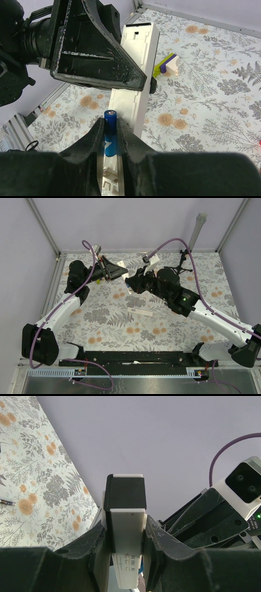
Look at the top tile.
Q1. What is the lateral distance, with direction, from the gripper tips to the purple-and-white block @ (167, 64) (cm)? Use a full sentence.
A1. To be in line with the purple-and-white block @ (167, 64), the fingertips should slide 17.2 centimeters to the right.

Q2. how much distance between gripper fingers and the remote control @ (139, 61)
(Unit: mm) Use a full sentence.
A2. The separation between the fingertips and the remote control @ (139, 61) measures 56 millimeters.

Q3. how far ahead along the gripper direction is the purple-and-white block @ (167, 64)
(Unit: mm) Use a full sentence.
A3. In the gripper's forward direction, the gap from the tips to the purple-and-white block @ (167, 64) measures 348 millimeters.

